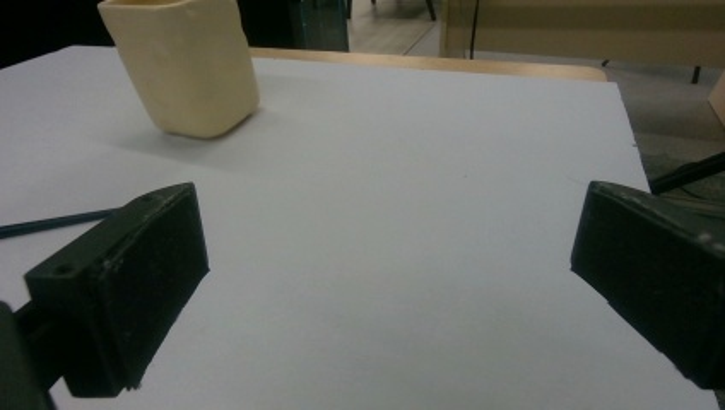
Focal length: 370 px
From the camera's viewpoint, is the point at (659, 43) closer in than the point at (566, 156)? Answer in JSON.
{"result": false}
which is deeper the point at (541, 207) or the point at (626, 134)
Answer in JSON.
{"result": "point at (626, 134)"}
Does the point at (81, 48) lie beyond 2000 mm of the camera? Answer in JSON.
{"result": false}
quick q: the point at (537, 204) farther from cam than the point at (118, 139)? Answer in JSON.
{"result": false}
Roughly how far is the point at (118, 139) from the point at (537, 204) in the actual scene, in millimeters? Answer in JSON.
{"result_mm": 365}
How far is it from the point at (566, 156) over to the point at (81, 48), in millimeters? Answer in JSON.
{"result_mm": 757}
